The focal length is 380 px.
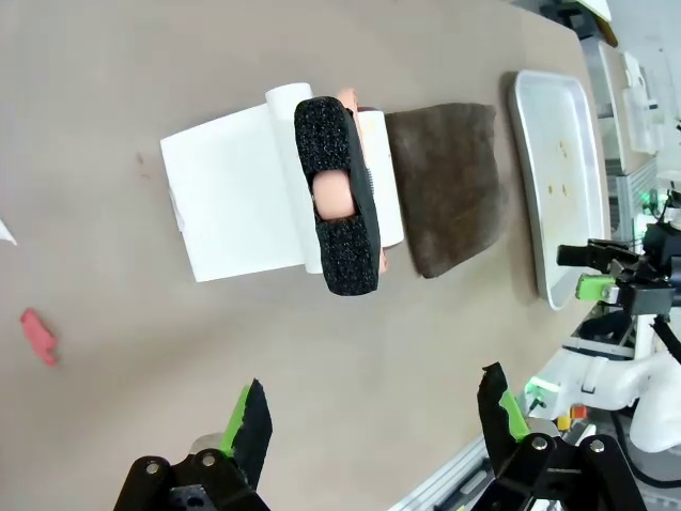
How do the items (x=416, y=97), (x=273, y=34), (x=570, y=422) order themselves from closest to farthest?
(x=273, y=34), (x=416, y=97), (x=570, y=422)

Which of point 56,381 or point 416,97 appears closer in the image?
point 56,381

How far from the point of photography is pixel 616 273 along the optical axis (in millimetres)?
306

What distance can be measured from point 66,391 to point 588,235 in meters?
0.814

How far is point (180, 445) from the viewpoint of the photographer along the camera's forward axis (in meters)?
0.253

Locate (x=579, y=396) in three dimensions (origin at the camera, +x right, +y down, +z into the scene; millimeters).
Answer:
(523, 301, 691)

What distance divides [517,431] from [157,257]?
23.4cm

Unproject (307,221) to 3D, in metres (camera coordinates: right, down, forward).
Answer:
(-0.018, -0.019, 0.214)

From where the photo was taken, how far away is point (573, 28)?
2343 millimetres

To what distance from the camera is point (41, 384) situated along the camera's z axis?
0.640 feet

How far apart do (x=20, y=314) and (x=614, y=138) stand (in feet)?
6.475

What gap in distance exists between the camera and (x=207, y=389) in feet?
0.874

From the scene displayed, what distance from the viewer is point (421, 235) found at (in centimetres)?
36.9

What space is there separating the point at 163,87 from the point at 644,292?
41.7 cm

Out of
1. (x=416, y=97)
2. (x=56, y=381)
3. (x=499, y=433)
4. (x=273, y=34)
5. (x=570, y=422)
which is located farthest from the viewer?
(x=570, y=422)

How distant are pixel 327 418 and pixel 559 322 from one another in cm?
47.6

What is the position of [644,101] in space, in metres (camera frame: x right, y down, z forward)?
(1.548, -0.823, 1.433)

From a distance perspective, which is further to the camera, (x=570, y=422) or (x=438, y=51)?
(x=570, y=422)

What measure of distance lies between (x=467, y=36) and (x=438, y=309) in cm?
33.8

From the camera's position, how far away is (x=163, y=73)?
23.3 cm

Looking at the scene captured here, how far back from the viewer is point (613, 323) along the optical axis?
1716 millimetres

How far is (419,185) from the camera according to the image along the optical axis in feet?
1.193

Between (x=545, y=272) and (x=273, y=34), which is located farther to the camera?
(x=545, y=272)
